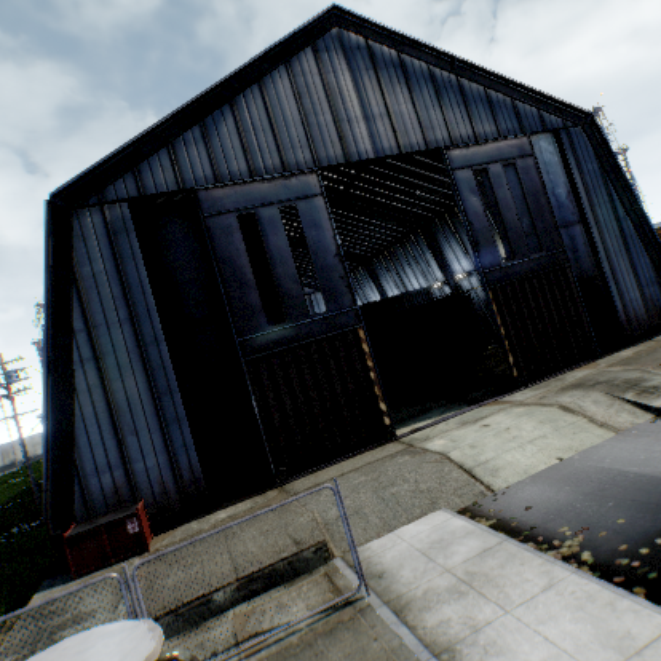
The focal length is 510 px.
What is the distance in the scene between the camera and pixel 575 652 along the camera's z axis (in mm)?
6646

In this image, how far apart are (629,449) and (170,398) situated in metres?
13.6

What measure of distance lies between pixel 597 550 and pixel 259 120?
16.9m

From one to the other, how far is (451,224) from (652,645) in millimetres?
33104

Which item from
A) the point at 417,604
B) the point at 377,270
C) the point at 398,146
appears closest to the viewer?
the point at 417,604

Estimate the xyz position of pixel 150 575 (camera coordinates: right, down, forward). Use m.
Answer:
(-4.30, 5.84, 13.00)

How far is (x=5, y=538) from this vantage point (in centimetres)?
2538

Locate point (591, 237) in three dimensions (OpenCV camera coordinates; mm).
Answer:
(11951, -4364, 22485)

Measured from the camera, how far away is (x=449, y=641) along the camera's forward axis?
771cm

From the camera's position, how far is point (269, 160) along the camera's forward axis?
18707 millimetres

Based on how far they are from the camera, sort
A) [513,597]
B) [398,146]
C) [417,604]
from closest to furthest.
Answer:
[513,597]
[417,604]
[398,146]

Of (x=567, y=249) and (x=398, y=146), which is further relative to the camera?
(x=567, y=249)

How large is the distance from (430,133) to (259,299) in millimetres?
10198

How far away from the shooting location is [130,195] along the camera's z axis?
17.2 m

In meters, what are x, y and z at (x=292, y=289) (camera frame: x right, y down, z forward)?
(-1.32, -1.55, 18.35)

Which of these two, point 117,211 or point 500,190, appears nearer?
point 117,211

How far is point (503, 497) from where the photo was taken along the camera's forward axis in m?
12.6

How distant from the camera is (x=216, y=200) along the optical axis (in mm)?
17882

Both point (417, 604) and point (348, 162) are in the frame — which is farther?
point (348, 162)

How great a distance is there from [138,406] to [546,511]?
12284 mm

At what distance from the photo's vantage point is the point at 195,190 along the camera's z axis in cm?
1770

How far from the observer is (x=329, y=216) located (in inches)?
748

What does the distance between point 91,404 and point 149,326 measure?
2.90 m
